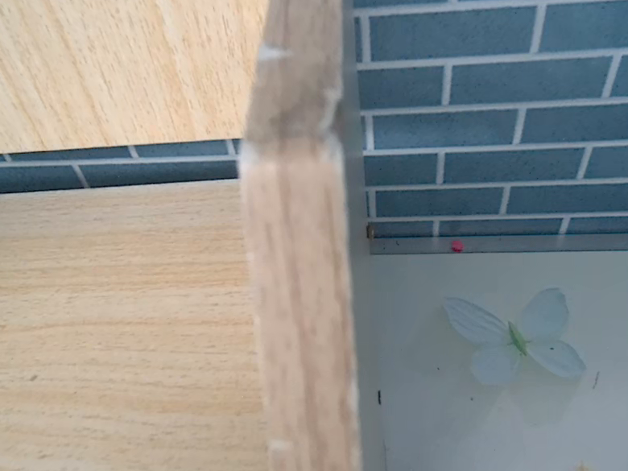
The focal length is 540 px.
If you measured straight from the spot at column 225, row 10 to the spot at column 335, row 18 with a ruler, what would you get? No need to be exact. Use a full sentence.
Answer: In the real scene, the spot at column 225, row 10 and the spot at column 335, row 18 are separated by 98 mm, point to point.
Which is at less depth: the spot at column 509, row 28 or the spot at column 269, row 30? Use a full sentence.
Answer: Between the spot at column 509, row 28 and the spot at column 269, row 30, the one closer to the camera is the spot at column 269, row 30.
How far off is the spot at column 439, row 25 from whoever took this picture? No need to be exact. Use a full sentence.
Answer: The estimated depth of the spot at column 439, row 25 from the camera is 395 mm.
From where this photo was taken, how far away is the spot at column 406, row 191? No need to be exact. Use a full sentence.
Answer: In this image, the depth of the spot at column 406, row 191 is roughly 510 mm.
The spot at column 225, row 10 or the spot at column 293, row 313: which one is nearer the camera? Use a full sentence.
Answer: Of the spot at column 293, row 313 and the spot at column 225, row 10, the one nearer the lens is the spot at column 293, row 313.
